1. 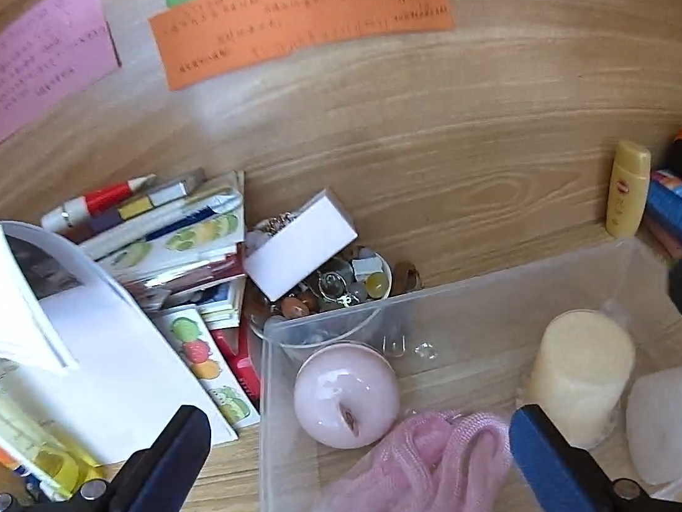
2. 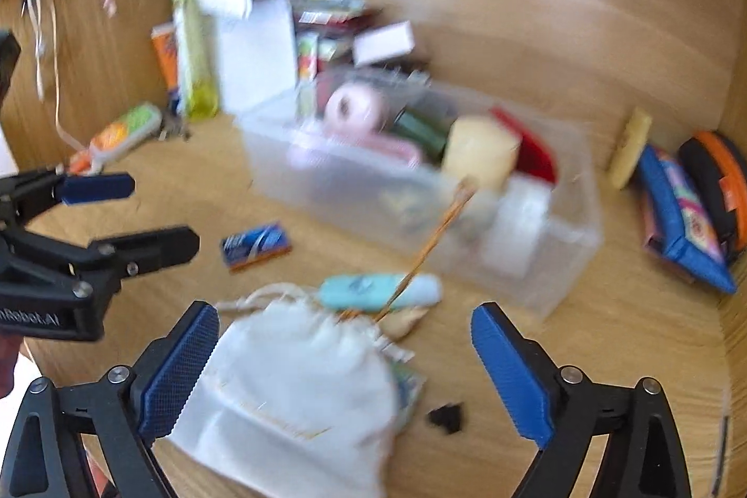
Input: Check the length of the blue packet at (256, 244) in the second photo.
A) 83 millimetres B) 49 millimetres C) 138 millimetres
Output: B
